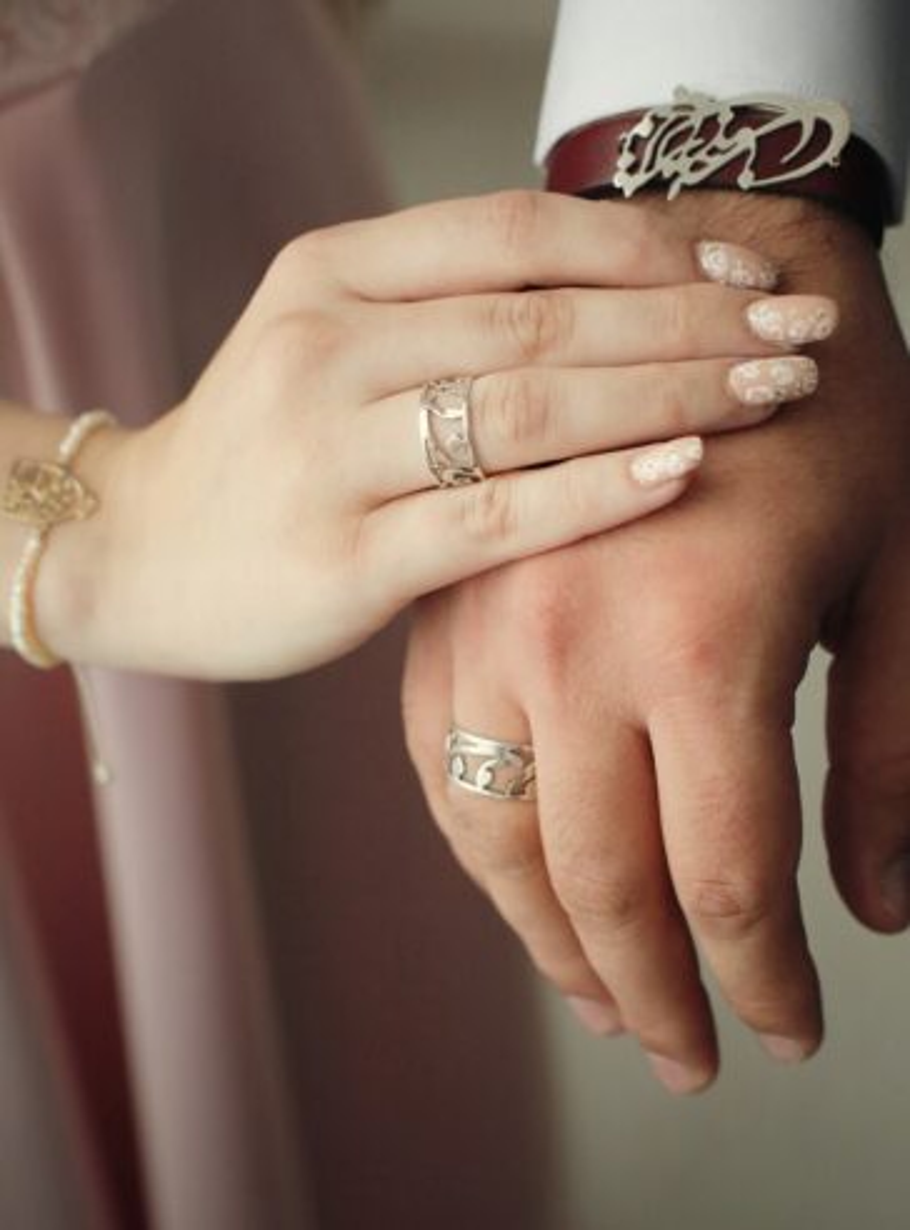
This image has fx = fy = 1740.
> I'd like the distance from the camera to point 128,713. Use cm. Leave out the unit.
40.5
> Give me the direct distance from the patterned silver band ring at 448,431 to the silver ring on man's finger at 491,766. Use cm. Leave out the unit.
6.7
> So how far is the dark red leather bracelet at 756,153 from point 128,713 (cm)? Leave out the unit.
18.9
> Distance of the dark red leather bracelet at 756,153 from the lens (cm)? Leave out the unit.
32.7
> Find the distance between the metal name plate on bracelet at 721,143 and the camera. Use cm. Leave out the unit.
32.8
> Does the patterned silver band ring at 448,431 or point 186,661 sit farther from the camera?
point 186,661
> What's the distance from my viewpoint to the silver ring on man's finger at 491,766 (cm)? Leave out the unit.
33.8
